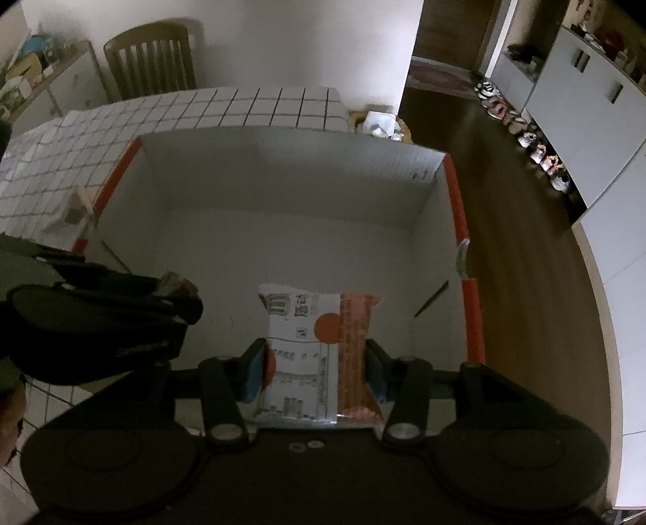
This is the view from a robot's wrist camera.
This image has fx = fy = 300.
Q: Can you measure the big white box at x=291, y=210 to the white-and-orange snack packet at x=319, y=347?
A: Around 20.0 cm.
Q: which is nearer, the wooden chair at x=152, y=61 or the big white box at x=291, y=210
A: The big white box.
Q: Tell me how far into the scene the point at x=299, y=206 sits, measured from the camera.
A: Around 29.4 cm.
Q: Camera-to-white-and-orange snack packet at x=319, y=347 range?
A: Around 12.7 cm.
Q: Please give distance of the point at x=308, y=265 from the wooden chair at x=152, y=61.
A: Around 116.1 cm.
